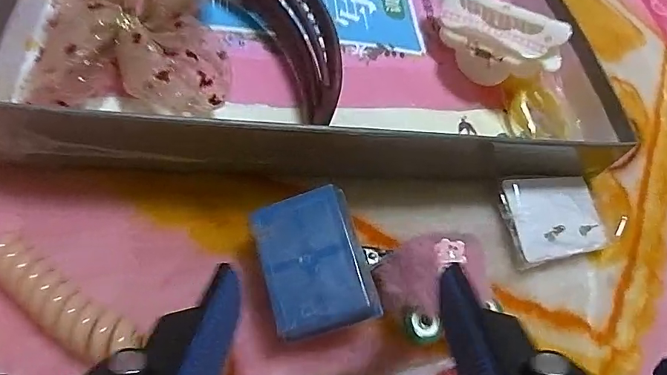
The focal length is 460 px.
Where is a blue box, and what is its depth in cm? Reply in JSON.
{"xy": [319, 280], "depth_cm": 13.2}
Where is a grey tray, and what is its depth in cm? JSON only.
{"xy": [9, 132], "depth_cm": 12.2}
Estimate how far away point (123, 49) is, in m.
0.15
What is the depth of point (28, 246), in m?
0.12
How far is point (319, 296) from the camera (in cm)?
13.0
